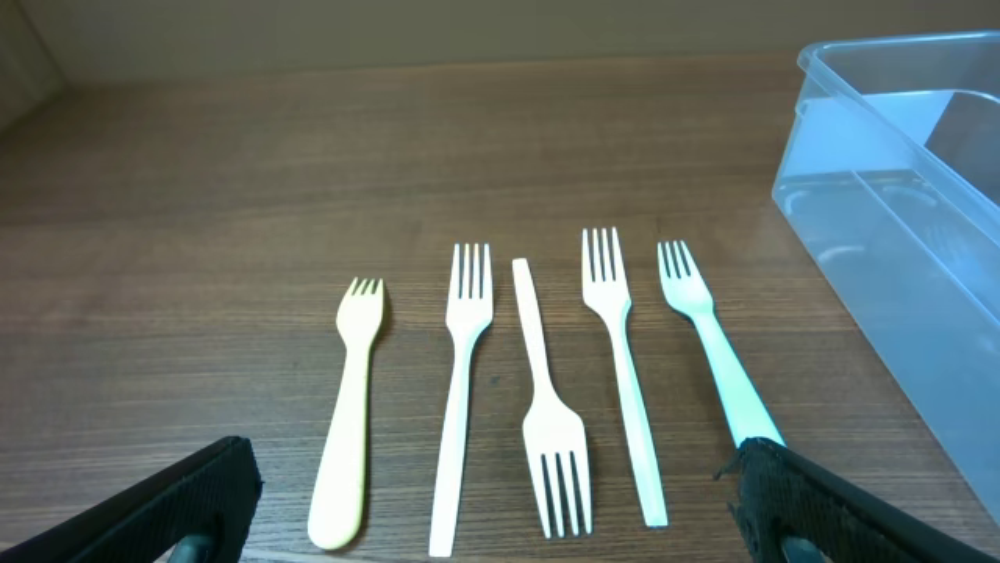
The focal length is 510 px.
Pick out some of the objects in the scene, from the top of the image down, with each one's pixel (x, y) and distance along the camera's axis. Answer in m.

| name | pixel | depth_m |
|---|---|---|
| clear plastic bin | [888, 175] | 0.239 |
| white plastic fork | [683, 285] | 0.299 |
| white plastic fork | [605, 288] | 0.303 |
| white plastic fork | [471, 296] | 0.307 |
| white plastic fork | [553, 435] | 0.232 |
| white plastic fork | [338, 496] | 0.221 |

